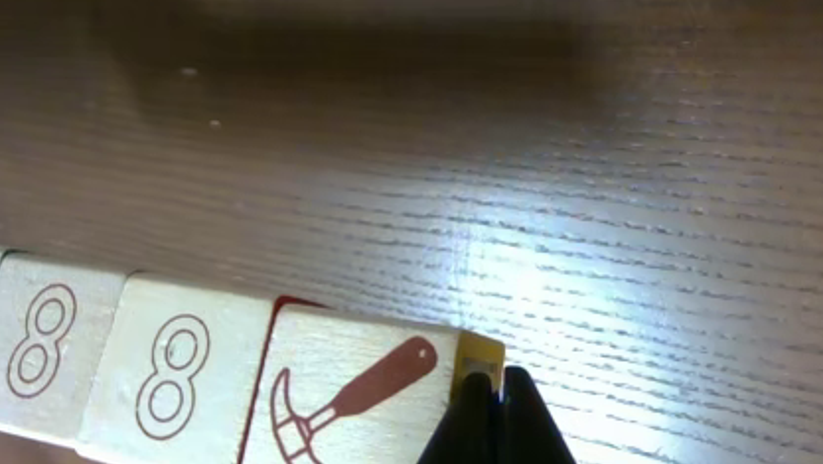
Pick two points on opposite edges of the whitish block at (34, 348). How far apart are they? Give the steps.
Physical span ≈ 3.1 cm
Edges: (9, 431), (61, 263)
Span in pixels = √((61 − 9)² + (431 − 263)²) = 176 px
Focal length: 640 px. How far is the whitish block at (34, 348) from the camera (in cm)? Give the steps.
Depth = focal length × physical span / span in pixels = 640 × 3.1 / 176 = 11.3 cm
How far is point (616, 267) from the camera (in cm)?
17.1
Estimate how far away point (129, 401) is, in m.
0.108
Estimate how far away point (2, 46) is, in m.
0.216
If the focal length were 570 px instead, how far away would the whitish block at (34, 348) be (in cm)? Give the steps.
Depth = focal length × physical span / span in pixels = 570 × 3.1 / 176 = 10.0 cm
